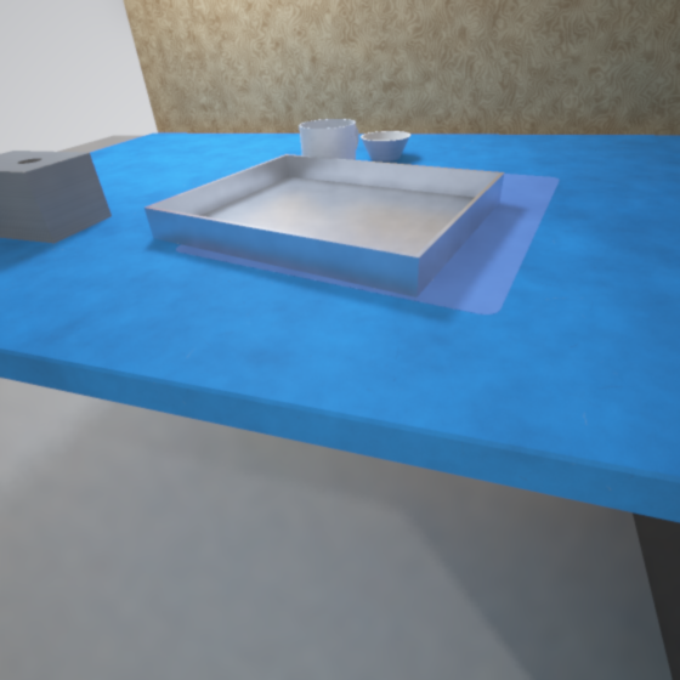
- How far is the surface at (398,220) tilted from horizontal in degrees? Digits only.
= 0
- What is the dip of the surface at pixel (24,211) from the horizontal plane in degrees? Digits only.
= 90
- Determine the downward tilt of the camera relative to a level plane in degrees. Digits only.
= 35
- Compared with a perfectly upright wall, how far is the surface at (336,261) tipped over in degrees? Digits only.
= 0
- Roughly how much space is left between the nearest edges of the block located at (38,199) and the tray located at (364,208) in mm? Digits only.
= 100
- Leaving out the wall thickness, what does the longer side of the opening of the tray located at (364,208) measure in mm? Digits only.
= 288
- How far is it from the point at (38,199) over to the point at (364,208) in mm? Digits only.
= 335
